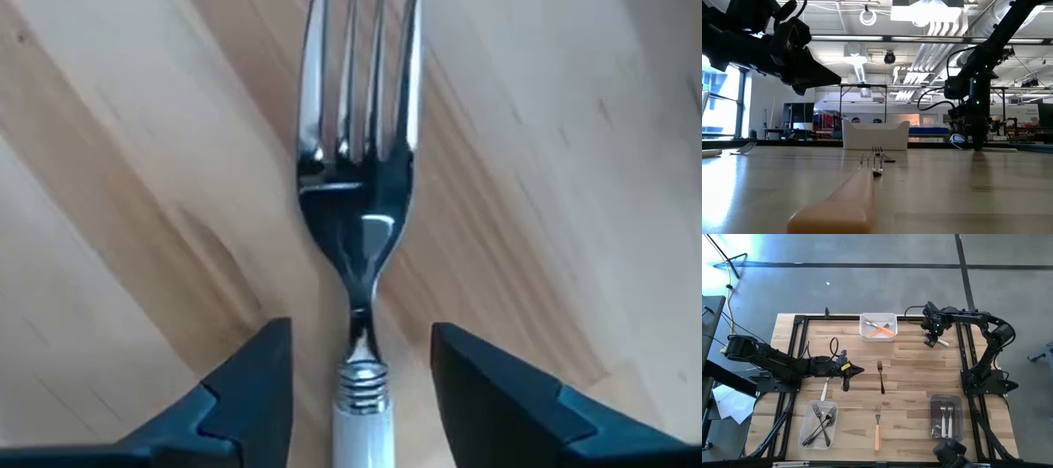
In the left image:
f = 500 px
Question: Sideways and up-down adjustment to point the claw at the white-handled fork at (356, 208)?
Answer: left by 5 millimetres / up by 28 millimetres

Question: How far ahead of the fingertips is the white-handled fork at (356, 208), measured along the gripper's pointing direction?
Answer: 5 millimetres

